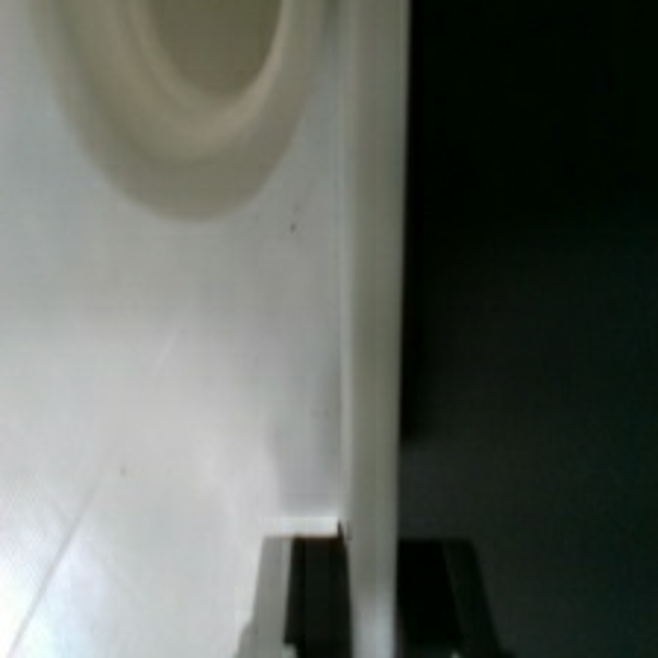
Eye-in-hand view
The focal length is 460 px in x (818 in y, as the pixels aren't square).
Depth reading at the spot at 459,415? Round it. Tell me briefly. Depth: 12cm.
How far off is the spot at 459,415 from the spot at 568,415? Round it. Answer in a sentence. The distance is about 3cm.
Does the gap between the lens and the spot at 445,283 exceed 7.7cm? Yes
Is the spot at 462,60 less than 20cm away from where the picture was taken? Yes
What depth does the camera see the spot at 568,415 at? Round it. Tell me briefly. Maybe 12cm.
Q: distance between the spot at 565,386 and the spot at 594,259? Round it. Answer in a sentence. I'd say 2cm.
Estimate how far from the lens the spot at 565,386 is. Round it. Tell me briefly. Approximately 12cm.
